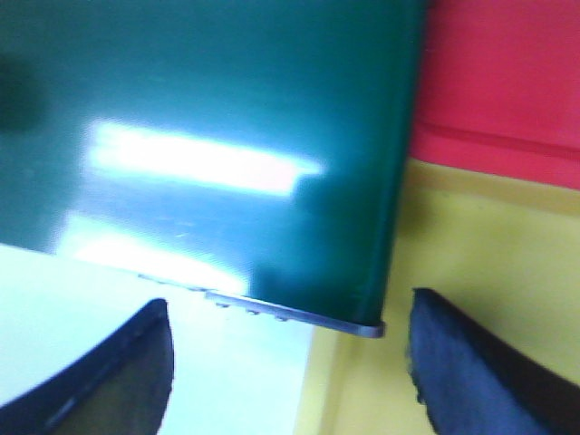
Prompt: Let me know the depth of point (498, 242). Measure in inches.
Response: Looks like 10.0 inches.

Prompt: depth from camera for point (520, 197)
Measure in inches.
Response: That's 9.6 inches.

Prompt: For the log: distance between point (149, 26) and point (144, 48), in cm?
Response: I get 1.0 centimeters.

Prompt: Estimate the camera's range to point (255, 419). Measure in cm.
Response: It's 27.4 centimeters away.

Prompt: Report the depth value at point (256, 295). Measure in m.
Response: Roughly 0.199 meters from the viewpoint.

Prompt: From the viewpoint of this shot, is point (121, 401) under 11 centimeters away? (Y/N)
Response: Y.

